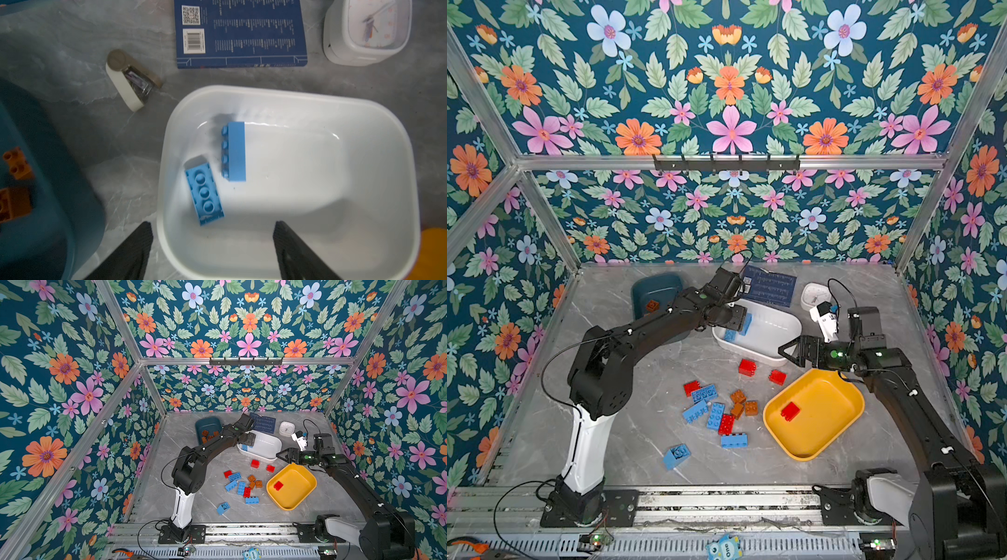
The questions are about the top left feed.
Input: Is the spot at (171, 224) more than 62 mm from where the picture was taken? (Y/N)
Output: Y.
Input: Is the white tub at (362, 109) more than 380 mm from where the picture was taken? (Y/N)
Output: N.
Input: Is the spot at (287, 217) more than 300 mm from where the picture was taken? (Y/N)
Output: N.
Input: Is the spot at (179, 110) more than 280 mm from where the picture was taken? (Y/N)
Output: N.
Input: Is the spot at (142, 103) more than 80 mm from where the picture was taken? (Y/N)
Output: Y.
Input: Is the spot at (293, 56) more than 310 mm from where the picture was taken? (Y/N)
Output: N.
